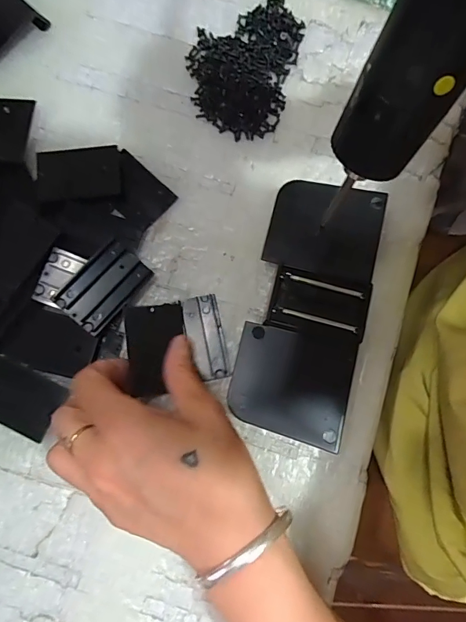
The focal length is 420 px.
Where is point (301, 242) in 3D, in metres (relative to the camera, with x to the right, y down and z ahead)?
(0.044, -0.044, 0.267)

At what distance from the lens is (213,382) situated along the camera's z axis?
26.9cm

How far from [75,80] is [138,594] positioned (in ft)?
1.150

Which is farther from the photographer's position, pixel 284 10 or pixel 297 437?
pixel 284 10

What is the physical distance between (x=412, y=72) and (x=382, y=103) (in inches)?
0.52

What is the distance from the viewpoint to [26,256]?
27.0 centimetres

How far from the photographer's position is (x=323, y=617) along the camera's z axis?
0.620ft

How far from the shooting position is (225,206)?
0.293 m

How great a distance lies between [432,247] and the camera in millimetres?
441

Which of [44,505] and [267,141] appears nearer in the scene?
[44,505]

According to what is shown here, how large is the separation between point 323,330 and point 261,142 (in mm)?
147

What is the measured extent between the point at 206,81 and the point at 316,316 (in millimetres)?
193

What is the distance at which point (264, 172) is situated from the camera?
0.297m

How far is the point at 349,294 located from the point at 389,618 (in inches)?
27.07

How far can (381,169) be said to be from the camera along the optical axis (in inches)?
6.41

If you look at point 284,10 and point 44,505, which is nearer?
point 44,505

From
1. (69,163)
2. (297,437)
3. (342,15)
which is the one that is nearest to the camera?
(297,437)

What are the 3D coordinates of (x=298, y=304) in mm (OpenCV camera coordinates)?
(40, -4, 253)

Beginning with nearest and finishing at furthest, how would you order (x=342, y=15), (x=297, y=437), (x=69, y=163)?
(x=297, y=437) < (x=69, y=163) < (x=342, y=15)

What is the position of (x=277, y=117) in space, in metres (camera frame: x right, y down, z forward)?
(0.032, -0.140, 0.303)

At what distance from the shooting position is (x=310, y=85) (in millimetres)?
309

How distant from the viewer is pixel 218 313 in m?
0.278

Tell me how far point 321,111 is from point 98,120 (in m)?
0.163
